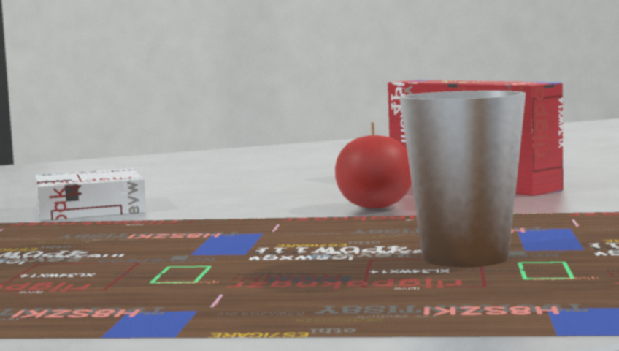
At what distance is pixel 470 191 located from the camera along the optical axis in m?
0.609

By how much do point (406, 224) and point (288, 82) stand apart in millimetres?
2427

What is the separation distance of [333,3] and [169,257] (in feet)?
8.410

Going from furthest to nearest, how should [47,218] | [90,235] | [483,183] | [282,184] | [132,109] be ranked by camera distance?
[132,109], [282,184], [47,218], [90,235], [483,183]

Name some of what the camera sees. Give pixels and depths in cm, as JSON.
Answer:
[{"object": "cup", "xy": [463, 172], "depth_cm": 60.7}]

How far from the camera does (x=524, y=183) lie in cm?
87.1

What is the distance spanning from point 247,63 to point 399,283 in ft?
8.441

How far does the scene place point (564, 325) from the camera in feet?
1.622

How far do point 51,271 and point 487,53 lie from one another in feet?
9.242

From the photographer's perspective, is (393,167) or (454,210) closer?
(454,210)

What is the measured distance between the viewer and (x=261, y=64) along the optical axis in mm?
3135

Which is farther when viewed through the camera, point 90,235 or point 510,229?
point 90,235

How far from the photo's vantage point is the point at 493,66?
3357mm

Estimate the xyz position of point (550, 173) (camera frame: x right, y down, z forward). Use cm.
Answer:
(19.4, -0.1, 87.6)

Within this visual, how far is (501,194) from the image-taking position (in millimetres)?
616

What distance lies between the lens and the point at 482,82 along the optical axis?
0.913 meters

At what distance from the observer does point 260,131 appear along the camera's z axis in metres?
3.156

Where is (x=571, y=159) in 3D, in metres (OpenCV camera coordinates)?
(0.262, -0.016, 1.086)
